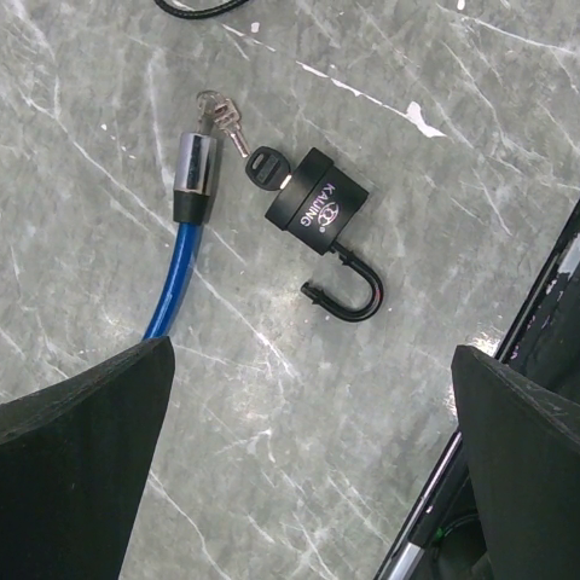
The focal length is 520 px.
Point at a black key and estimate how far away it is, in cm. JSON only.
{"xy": [268, 168], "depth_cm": 34.8}
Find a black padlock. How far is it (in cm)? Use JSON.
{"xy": [318, 202], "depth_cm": 34.0}
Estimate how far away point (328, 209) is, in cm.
34.2
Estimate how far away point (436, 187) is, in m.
0.363
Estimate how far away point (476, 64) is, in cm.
35.7
